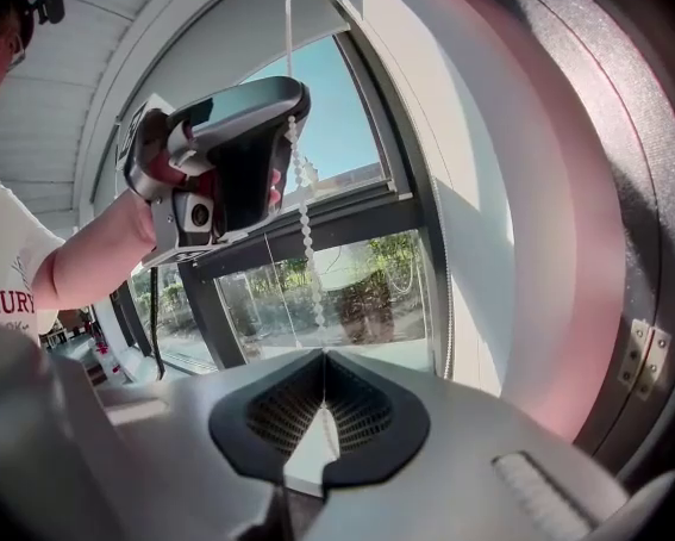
Has the surface at (x=385, y=192) got more than 7.4 inches of space between it and the camera? yes
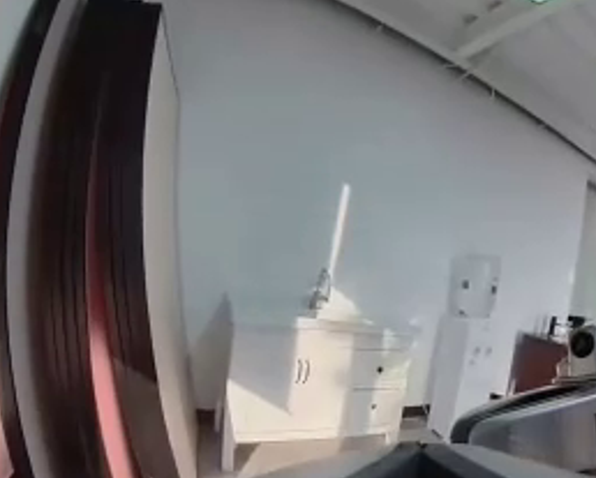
Has the surface at (x=470, y=243) got more than 210 inches of space between it and the camera? no
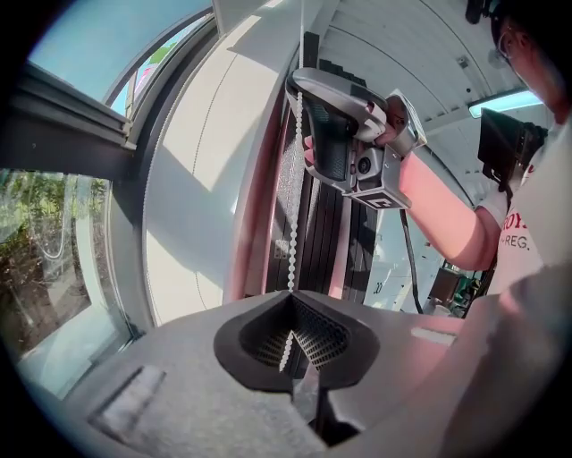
Has the surface at (x=310, y=184) got more than 8 inches of space between it and the camera? yes
